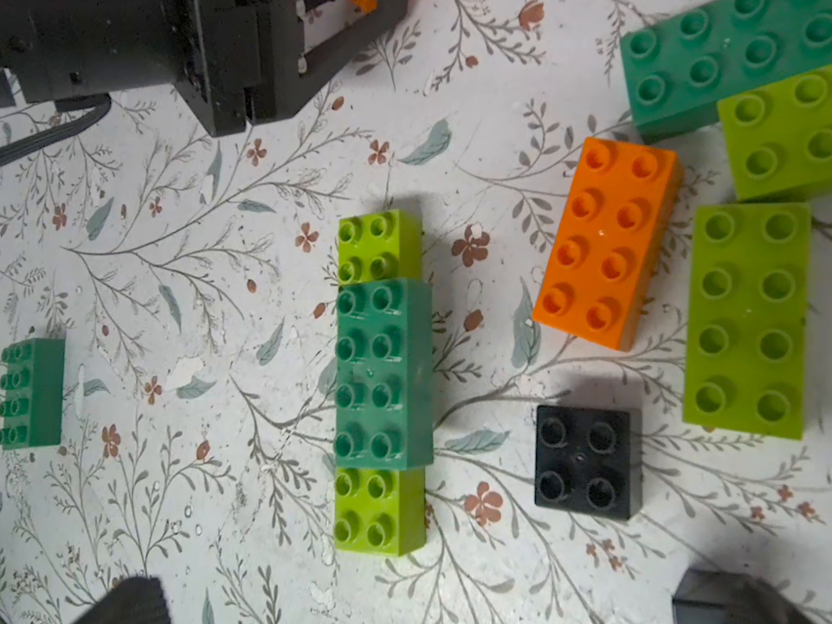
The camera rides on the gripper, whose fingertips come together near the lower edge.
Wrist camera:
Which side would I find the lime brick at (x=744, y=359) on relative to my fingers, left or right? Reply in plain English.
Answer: Relative to the gripper, the lime brick at (x=744, y=359) is on the right.
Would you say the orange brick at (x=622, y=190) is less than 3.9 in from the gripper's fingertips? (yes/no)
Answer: No
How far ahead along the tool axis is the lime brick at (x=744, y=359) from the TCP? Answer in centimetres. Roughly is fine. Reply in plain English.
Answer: Moving straight along its axis, the tool tip reaches the level of the lime brick at (x=744, y=359) after 8 cm.
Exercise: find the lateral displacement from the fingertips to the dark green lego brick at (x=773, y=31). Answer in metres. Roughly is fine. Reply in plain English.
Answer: The lateral move that lines the hand up with the dark green lego brick at (x=773, y=31) is 0.10 m right.
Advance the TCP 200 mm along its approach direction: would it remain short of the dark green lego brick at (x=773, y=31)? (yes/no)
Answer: No
